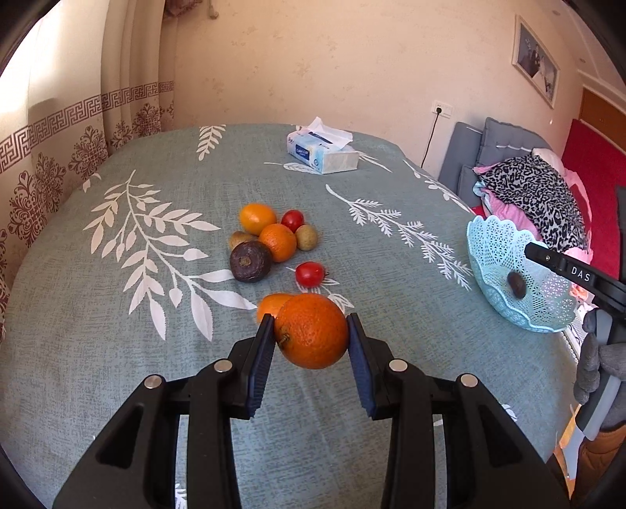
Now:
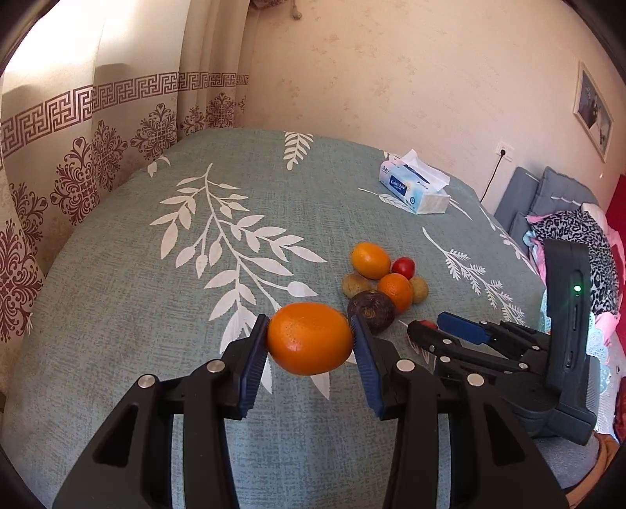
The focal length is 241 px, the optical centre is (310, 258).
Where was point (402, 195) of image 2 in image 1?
[307, 160]
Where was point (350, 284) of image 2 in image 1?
[232, 241]
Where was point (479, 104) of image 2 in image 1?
[407, 67]
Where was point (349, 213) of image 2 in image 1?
[249, 185]
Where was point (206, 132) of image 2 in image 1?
[132, 143]
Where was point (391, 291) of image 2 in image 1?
[267, 239]
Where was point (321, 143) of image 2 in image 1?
[232, 130]
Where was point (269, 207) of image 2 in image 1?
[176, 195]
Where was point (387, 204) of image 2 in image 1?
[290, 171]
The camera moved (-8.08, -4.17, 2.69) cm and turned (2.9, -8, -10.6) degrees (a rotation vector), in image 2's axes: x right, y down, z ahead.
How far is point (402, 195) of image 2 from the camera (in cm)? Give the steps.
In image 1: (307, 160)
Lens distortion: too large to triangulate
Depth by eye ≈ 41.0 cm
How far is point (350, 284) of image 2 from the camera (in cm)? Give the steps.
In image 1: (232, 241)
Lens distortion: small
Corrected for the turn = (232, 241) rotated by (-2.9, 8, 10.6) degrees = (271, 243)
Parallax in x = 271 - 350 = -79 px
Pixels from centre = 271 - 310 = -39 px
Depth = (focal length * move right - pixels from centre * move ahead) / parallax = (241 * (-8.08) - (-39) * 2.69) / (-79) = (-1947.28 - (-104.91)) / (-79) = -1842.37 / (-79) = 23.3 cm
